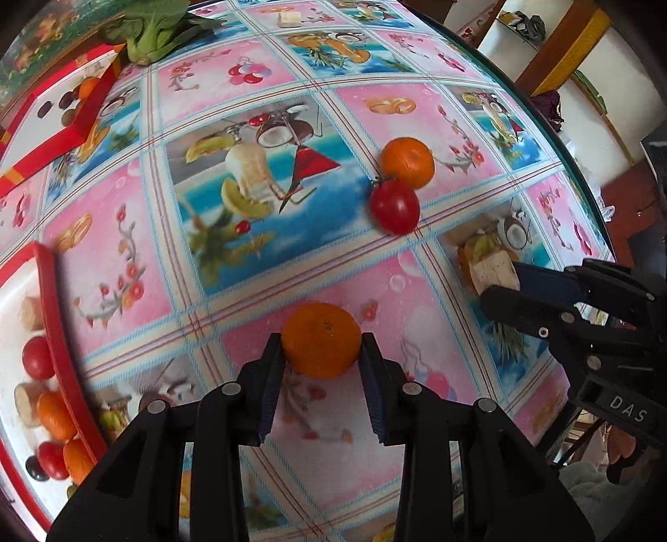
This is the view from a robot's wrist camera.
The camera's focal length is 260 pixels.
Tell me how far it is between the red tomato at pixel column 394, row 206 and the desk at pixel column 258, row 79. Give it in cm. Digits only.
17.4
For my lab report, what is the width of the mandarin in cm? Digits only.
3.4
